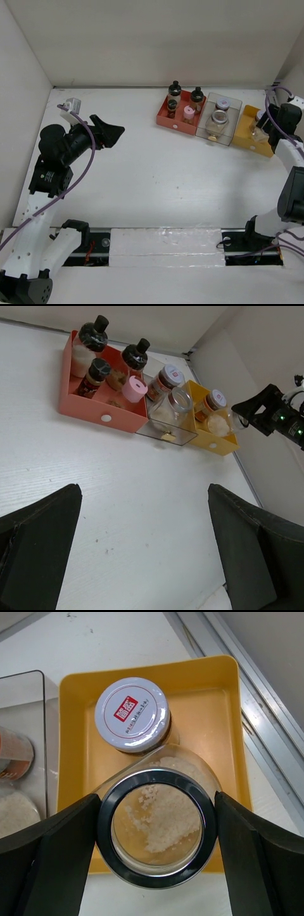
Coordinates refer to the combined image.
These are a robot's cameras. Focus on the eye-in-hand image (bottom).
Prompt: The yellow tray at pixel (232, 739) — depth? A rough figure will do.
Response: Approx. 27 cm

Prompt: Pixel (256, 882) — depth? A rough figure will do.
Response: Approx. 8 cm

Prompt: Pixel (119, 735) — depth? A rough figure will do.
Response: Approx. 20 cm

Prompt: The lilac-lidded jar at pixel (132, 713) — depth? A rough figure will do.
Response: Approx. 20 cm

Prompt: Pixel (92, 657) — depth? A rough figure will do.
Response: Approx. 33 cm

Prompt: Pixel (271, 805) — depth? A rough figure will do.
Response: Approx. 26 cm

